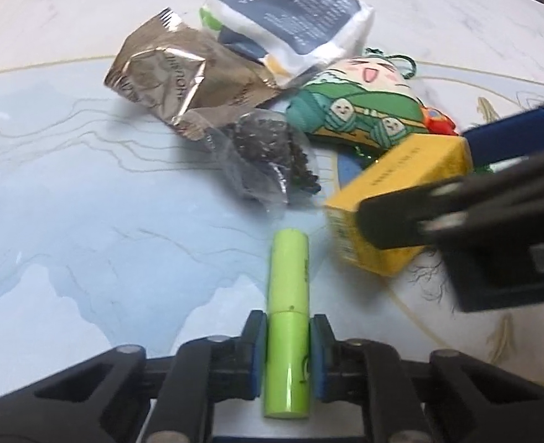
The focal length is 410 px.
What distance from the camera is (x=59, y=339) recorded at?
0.518 ft

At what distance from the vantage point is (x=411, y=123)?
0.702 ft

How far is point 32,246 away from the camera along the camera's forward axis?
0.593 feet

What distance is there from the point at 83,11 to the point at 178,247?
0.876ft

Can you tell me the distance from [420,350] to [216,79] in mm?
170

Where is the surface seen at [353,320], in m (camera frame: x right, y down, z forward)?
(0.037, 0.045, 0.180)

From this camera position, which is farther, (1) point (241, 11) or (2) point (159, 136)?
(1) point (241, 11)

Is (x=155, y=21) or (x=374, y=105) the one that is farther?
(x=155, y=21)

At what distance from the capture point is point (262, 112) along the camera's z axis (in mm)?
199

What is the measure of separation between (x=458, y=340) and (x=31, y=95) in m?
0.30

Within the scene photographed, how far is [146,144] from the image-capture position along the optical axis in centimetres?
22.6

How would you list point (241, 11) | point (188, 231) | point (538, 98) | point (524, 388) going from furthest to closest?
point (538, 98) → point (241, 11) → point (188, 231) → point (524, 388)

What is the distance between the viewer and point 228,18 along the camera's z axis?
263 mm

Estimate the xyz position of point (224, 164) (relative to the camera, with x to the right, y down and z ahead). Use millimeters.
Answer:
(-22, -27, 194)

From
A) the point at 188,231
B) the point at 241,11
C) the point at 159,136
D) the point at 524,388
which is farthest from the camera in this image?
the point at 241,11

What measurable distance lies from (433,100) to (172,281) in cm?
22.9

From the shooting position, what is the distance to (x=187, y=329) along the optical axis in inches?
6.67

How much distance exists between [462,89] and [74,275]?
0.31 metres

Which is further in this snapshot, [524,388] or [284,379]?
[284,379]

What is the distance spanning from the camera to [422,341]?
0.18 meters

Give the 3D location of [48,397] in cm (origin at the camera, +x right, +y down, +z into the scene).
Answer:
(-4.9, 3.8, 7.5)

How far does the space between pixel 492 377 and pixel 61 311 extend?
0.17 meters

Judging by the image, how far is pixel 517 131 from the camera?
15.1 centimetres
